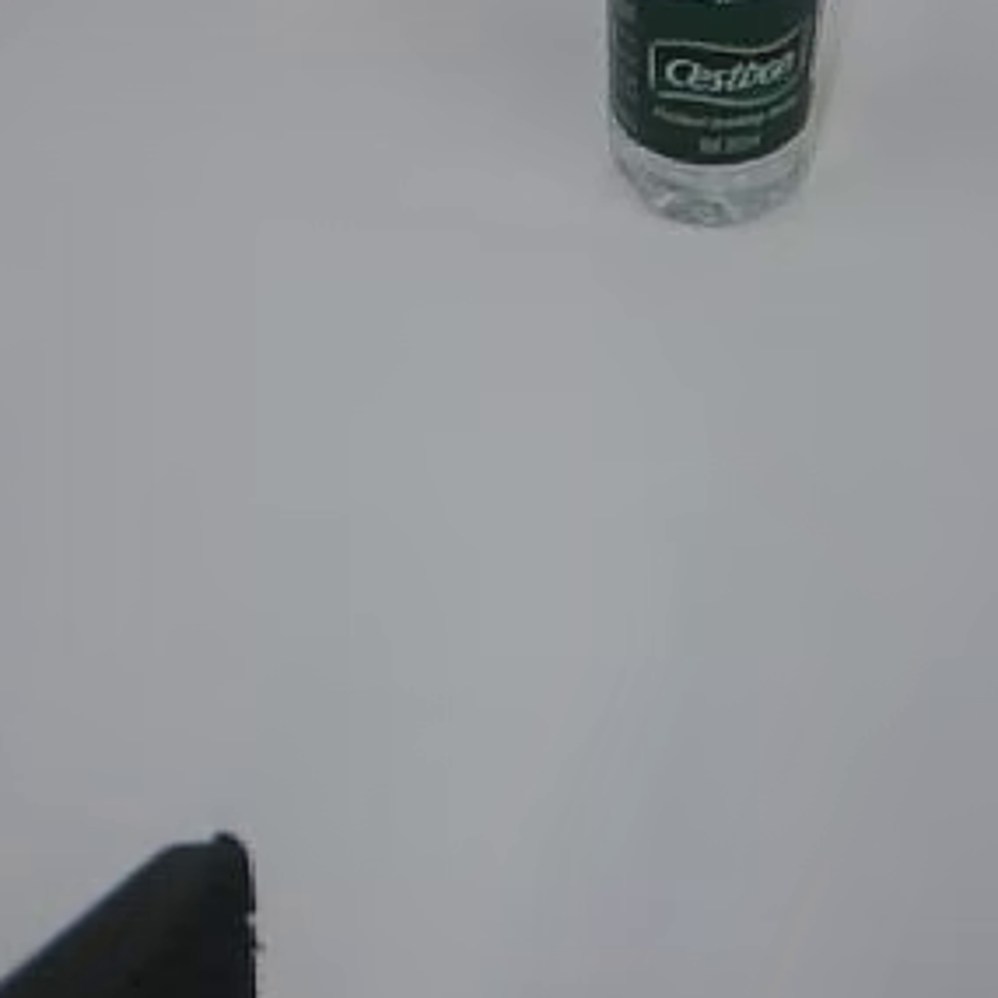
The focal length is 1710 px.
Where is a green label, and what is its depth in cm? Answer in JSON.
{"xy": [709, 75], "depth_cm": 44.7}
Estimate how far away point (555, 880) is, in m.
0.375
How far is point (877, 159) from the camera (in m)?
0.510
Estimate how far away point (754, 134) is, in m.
0.466
